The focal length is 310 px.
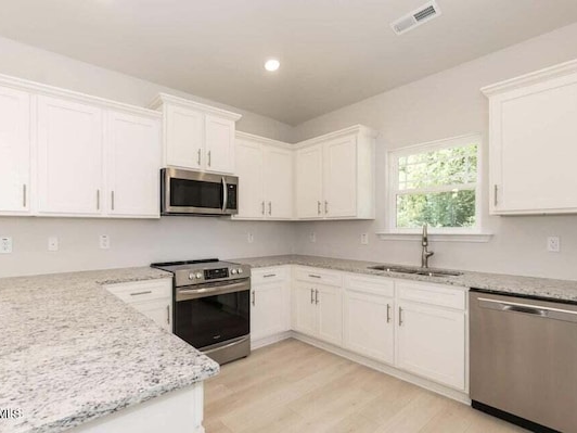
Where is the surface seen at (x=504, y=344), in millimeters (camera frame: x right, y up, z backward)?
(1443, -855, -2119)

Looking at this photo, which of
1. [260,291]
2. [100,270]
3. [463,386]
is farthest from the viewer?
[260,291]

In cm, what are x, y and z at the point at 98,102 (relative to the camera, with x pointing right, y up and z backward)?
(-161, 96, -257)

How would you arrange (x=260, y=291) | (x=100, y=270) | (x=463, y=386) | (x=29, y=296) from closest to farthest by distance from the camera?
(x=29, y=296) → (x=463, y=386) → (x=100, y=270) → (x=260, y=291)

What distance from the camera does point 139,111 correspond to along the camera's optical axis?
2.79 m

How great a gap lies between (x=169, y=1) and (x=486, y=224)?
9.99 feet

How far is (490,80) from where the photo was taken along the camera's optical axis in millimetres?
2762

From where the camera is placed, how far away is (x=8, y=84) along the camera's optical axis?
2.18 meters

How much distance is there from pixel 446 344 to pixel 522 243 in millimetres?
1028

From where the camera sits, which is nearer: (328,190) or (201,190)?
(201,190)

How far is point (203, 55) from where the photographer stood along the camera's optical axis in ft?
8.99

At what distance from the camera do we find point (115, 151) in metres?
2.67

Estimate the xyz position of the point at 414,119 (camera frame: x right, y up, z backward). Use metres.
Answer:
(1.31, 1.01, -3.28)

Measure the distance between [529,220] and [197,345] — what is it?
297 centimetres

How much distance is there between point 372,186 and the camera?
3.57m

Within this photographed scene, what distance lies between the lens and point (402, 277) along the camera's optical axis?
267 centimetres

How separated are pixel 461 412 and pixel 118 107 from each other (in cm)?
363

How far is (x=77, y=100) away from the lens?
2.48 m

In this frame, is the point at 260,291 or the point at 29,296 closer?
the point at 29,296

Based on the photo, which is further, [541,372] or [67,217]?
[67,217]

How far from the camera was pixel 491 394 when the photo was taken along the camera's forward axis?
7.13ft

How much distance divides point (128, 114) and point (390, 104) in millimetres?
2689

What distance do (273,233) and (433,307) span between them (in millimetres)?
2298
